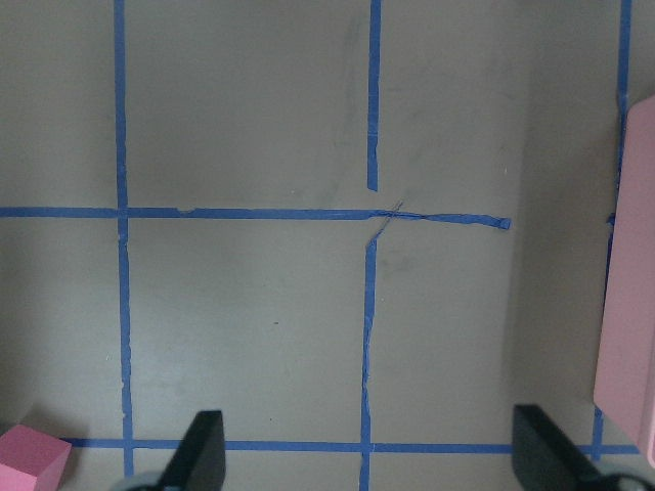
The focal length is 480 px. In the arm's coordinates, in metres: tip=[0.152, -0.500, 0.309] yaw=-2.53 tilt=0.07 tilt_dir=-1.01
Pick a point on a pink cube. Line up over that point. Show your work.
Pink cube: pixel (33, 457)
Spot straight below the gripper: (344, 295)
Error right in the picture ≈ -0.295 m
Error up in the picture ≈ -0.141 m
Picture right, in the arm's axes = (cos(yaw), sin(yaw)) = (cos(-2.53), sin(-2.53)) = (-0.819, -0.574)
Picture up, in the arm's axes = (-sin(yaw), cos(yaw)) = (0.574, -0.819)
Move = error right × picture right + error up × picture up = -0.295 × (-0.819, -0.574) + (-0.141) × (0.574, -0.819) = (0.161, 0.285) m
New position = tip + move = (0.152, -0.500) + (0.161, 0.285) = (0.313, -0.215) m
Distance to move = √(0.161² + 0.285²) = 0.327 m
Lined up already (within 0.02 m)? 0.327 ≥ 0.02, so no
